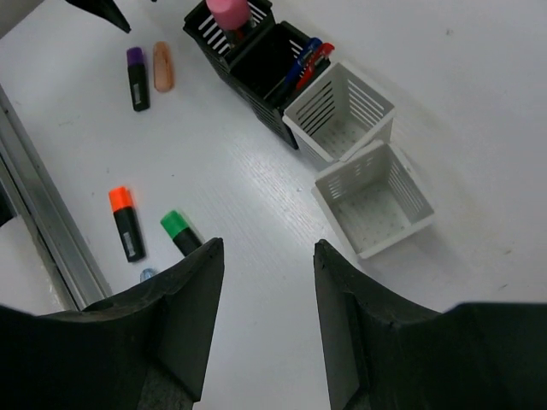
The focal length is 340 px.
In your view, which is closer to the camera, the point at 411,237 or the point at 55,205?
the point at 411,237

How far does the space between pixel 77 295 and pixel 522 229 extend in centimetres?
55.3

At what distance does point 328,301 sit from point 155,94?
48.9 cm

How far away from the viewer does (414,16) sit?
436 millimetres

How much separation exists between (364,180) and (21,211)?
50.7cm

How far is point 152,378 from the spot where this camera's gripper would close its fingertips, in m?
0.084

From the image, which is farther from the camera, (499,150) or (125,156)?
(125,156)

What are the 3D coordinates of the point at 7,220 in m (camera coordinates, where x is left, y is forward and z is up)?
(0.417, 0.504, -0.028)

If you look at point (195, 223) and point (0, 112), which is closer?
point (195, 223)

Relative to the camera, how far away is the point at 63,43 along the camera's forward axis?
576 mm

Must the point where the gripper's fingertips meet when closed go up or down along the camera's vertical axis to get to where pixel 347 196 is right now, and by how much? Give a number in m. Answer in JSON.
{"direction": "up", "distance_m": 0.026}

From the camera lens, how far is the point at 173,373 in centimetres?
8.3

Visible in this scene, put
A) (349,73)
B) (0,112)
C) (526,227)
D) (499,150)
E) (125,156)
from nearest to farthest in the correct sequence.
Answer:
1. (349,73)
2. (526,227)
3. (499,150)
4. (125,156)
5. (0,112)

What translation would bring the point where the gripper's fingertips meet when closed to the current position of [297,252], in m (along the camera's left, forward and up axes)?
(-0.026, 0.250, -0.040)

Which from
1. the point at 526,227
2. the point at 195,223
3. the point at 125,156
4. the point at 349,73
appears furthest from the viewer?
the point at 125,156

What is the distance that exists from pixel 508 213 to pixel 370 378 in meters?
0.372

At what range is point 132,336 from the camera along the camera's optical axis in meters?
0.061

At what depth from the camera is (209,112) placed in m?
0.474

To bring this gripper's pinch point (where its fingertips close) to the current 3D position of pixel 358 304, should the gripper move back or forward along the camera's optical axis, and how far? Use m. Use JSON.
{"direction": "back", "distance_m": 0.072}

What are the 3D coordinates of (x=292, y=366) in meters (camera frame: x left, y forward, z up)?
(-0.013, 0.370, -0.182)

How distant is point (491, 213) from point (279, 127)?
254 mm

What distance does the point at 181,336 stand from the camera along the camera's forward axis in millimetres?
89

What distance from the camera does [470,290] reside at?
0.348m

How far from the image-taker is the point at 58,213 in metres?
0.494

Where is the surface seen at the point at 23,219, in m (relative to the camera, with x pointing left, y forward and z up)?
(0.386, 0.497, -0.025)

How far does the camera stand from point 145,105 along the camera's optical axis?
0.494 metres

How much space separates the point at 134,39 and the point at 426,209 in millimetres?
519
